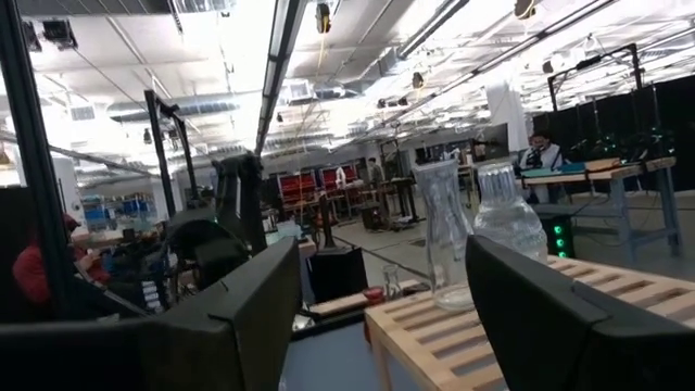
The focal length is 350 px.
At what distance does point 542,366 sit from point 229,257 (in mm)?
437

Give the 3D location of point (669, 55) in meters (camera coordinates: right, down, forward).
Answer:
(4.047, -1.723, 4.383)

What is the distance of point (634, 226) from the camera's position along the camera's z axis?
3198mm

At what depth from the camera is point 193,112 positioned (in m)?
4.815

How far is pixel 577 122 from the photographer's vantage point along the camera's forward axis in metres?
3.455

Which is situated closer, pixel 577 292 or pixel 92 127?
pixel 577 292

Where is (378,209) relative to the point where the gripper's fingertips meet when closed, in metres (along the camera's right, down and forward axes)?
(0.511, 0.229, 5.620)

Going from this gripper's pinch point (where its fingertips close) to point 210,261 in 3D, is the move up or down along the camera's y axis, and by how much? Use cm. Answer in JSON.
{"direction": "down", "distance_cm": 7.0}

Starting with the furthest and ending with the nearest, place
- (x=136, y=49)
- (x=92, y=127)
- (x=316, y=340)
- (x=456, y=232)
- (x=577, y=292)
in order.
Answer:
(x=92, y=127), (x=136, y=49), (x=316, y=340), (x=456, y=232), (x=577, y=292)

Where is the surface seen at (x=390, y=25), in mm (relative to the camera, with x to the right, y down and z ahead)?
(506, -1924, 4021)

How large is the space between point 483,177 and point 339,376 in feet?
1.308

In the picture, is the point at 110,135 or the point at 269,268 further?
the point at 110,135

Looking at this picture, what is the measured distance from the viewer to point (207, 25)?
11.012ft

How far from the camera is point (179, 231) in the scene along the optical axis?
1.503 feet

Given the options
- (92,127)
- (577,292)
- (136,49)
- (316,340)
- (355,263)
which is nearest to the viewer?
(577,292)

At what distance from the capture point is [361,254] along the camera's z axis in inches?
125.03

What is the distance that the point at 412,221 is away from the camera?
5.807 m

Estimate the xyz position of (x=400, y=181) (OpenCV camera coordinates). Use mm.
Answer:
(866, -190, 5678)

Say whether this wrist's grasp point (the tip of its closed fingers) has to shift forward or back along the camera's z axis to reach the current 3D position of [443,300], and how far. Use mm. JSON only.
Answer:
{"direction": "forward", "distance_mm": 247}

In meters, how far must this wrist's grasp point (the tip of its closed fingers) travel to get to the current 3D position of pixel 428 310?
0.273

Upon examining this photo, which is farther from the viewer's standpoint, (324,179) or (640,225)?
(324,179)

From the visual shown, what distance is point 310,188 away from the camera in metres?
5.392

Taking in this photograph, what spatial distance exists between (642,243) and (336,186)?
3734 millimetres

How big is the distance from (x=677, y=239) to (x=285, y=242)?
4.173m

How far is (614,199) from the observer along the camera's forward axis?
2.894 metres

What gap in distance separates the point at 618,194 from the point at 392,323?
10.960 ft

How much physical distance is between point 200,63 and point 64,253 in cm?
395.5
